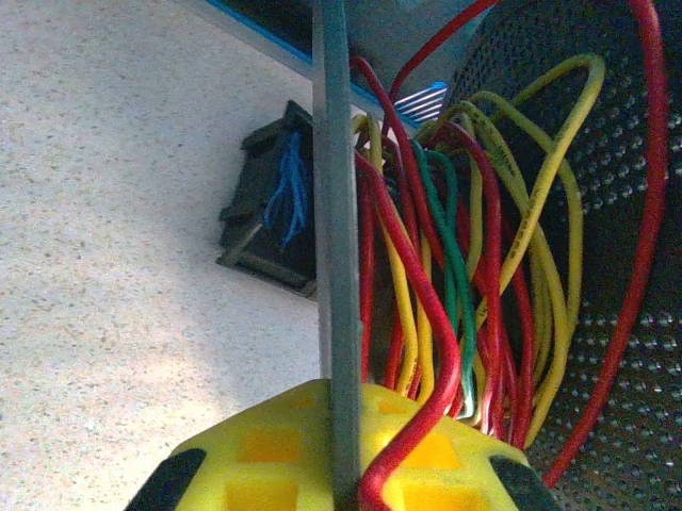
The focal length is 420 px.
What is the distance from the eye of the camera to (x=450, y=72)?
61.4 centimetres

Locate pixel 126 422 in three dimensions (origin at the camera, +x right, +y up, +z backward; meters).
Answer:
(-0.191, -0.149, -0.365)

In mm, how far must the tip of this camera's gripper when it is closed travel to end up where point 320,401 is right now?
15

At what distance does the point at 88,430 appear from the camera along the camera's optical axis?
0.344m

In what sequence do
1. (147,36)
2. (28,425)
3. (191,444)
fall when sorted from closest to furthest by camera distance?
(191,444)
(28,425)
(147,36)

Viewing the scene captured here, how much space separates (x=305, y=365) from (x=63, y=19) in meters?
0.428

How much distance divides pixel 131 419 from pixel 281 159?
0.917ft

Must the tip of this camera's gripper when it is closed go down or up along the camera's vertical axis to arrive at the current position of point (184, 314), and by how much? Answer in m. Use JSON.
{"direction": "down", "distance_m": 0.025}

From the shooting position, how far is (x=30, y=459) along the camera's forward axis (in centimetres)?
31.5

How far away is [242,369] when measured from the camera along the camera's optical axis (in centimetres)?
45.5

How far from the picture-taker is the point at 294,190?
414mm

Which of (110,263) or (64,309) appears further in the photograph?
(110,263)

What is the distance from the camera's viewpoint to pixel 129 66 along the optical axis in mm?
391

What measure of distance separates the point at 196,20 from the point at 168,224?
0.227m

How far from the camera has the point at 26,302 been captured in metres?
0.320

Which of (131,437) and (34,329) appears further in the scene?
(131,437)

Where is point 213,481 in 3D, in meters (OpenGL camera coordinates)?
(-0.017, -0.031, -0.056)

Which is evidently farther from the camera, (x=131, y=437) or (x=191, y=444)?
(x=131, y=437)

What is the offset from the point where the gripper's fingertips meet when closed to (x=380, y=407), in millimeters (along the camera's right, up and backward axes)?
(6, 6, 15)

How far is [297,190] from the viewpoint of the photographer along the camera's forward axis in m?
0.423

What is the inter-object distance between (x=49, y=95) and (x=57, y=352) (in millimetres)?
213

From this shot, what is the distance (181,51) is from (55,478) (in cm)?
40.9

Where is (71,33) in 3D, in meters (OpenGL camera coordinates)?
(-0.234, 0.193, -0.357)

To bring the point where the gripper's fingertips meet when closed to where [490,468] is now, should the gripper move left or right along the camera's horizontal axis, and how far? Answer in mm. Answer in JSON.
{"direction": "right", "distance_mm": 20}

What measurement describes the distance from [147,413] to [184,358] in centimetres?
5.8

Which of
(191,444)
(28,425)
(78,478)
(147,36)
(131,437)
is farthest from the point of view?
(147,36)

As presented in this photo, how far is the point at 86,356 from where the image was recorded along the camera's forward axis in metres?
0.348
